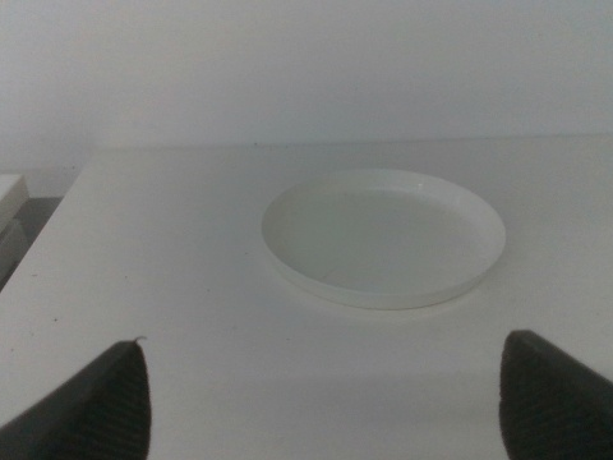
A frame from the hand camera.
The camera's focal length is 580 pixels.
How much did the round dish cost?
I can't tell its price from the photo.
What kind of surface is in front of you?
It's a flat, pale surface with a few small dark specks on it.
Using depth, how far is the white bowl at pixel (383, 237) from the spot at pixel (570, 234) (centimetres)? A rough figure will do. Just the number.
15
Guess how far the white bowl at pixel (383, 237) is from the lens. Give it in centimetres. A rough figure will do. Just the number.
46
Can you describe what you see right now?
I see a shallow, round, white dish with a raised rim on a pale flat surface, with a plain light wall behind it and two dark, blurry gripper fingers at the lower corners.
